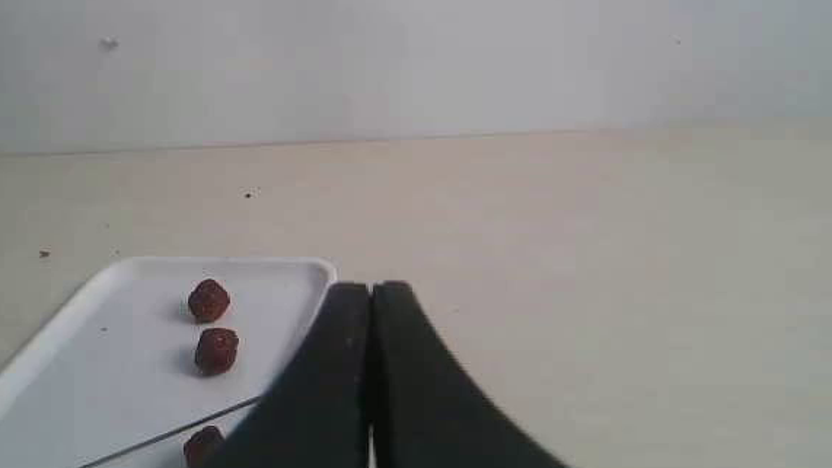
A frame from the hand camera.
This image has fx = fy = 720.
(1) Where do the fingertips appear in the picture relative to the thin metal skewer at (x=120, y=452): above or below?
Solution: above
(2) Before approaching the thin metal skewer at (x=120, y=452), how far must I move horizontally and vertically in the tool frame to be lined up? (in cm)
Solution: left 12.5 cm, down 21.3 cm
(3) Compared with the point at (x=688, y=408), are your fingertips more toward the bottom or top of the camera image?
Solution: top
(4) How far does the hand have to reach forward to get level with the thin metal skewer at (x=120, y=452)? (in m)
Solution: ~0.195 m
